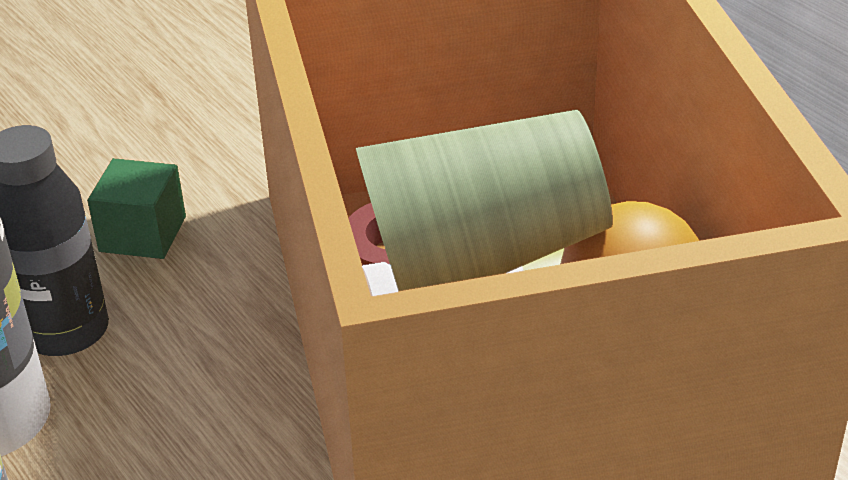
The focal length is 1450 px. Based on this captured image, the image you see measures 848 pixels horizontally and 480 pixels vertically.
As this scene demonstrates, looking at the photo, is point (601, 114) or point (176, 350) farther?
point (601, 114)

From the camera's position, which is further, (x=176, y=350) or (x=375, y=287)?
(x=176, y=350)

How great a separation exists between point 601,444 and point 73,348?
11.76 inches

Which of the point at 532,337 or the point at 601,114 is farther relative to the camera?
the point at 601,114

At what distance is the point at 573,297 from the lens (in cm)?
50.5

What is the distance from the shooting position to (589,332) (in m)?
0.518

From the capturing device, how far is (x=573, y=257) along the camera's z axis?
59.1cm

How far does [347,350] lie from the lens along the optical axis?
0.498 meters

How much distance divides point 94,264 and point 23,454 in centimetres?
10.0

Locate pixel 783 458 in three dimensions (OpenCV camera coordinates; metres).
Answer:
(0.146, 0.089, 0.588)

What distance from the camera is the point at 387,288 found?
2.089 ft

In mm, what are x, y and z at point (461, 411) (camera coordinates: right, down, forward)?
(14, 63, 529)

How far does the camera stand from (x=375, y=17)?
2.469ft

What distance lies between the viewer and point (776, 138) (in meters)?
0.575

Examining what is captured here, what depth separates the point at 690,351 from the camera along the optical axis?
1.758ft

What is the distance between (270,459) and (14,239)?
0.159 metres

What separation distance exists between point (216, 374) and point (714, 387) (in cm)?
26.9
